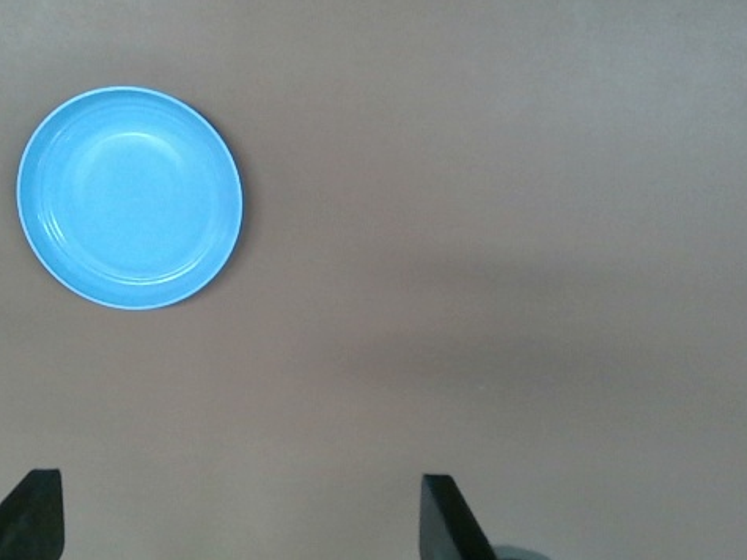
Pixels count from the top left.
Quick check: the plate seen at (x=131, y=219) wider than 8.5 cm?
Yes

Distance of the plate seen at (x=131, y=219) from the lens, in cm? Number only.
55.7

